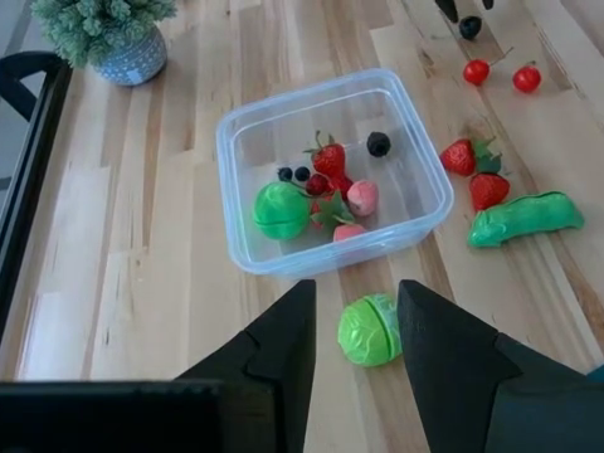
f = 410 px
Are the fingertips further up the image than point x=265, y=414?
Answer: Yes.
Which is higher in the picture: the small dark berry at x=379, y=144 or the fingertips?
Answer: The small dark berry at x=379, y=144.
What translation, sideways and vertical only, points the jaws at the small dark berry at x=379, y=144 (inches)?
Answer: Right by 1.5 inches, up by 0.0 inches.
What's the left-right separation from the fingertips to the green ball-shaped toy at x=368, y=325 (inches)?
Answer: Right by 0.7 inches.
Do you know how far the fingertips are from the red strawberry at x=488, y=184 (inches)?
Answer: 10.6 inches.
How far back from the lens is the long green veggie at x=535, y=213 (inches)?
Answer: 12.7 inches.
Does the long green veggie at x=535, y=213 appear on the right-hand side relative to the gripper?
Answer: Yes.
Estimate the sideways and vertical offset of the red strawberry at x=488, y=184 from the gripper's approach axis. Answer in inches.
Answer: Right by 4.9 inches, down by 1.0 inches.
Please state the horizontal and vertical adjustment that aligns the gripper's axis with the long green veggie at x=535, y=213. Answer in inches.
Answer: Right by 6.1 inches, down by 1.7 inches.
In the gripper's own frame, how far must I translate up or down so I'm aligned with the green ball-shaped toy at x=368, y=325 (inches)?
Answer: Down by 4.2 inches.
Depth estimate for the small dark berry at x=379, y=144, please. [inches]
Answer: 15.3 inches.
